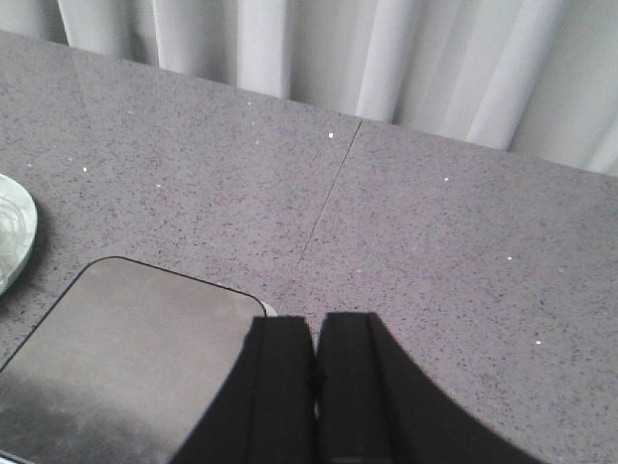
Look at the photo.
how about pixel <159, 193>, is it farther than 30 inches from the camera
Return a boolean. false
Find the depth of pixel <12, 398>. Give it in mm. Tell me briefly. The camera sees pixel <12, 398> at a depth of 277 millimetres.
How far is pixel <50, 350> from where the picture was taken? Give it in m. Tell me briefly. From the viewpoint of this photo, pixel <50, 350> is 0.298 metres away.
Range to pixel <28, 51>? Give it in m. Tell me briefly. The camera sees pixel <28, 51> at a depth of 0.601 metres.
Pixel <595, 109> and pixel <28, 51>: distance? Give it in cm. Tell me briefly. The distance separating pixel <595, 109> and pixel <28, 51> is roughly 66.5 centimetres.
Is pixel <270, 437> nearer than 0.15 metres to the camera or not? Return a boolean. true
